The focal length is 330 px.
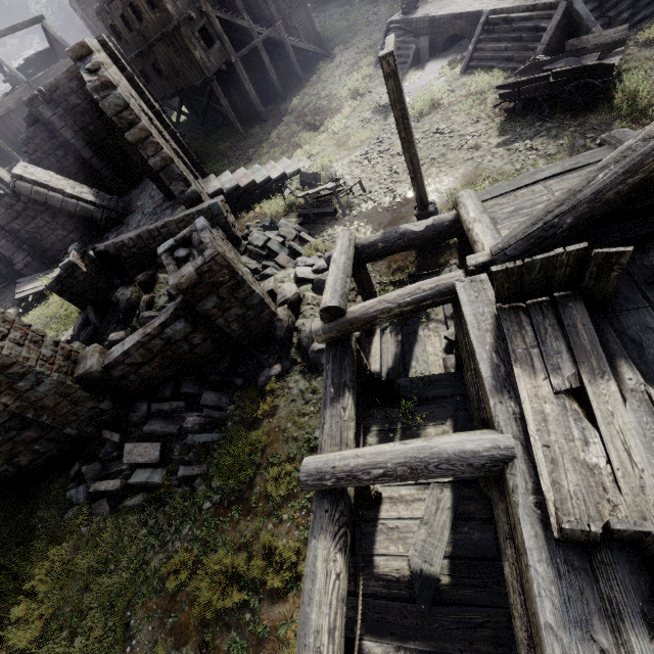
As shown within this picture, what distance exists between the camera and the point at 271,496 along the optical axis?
22.2 ft

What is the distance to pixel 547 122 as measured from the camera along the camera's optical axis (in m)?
10.6

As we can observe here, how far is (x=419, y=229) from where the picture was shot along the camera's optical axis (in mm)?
6359

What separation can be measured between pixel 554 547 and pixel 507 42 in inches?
716

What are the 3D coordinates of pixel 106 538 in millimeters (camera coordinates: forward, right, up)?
(7336, -4940, -4734)

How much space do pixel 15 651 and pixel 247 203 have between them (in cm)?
1590

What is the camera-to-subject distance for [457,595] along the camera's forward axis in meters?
4.71

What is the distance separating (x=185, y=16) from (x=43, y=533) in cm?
2583

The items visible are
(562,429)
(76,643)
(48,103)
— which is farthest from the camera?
(48,103)

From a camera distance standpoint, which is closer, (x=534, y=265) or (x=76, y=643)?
(x=534, y=265)

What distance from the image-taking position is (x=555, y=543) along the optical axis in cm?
242

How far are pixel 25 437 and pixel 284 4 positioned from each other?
106ft

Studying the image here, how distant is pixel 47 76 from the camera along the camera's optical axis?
83.8ft

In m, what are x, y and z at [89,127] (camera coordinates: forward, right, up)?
(19.58, -14.22, 11.96)

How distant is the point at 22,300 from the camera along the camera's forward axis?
51.7 feet

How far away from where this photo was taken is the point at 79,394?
785 cm

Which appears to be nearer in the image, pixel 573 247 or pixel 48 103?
pixel 573 247

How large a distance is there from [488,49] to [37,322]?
74.7 ft

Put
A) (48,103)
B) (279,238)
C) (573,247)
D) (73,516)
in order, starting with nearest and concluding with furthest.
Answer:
1. (573,247)
2. (73,516)
3. (279,238)
4. (48,103)

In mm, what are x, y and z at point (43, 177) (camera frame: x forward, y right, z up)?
(16484, -14295, 7547)

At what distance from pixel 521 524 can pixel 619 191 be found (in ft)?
10.3

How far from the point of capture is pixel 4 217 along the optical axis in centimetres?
1662

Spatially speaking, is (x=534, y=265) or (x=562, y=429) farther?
(x=534, y=265)
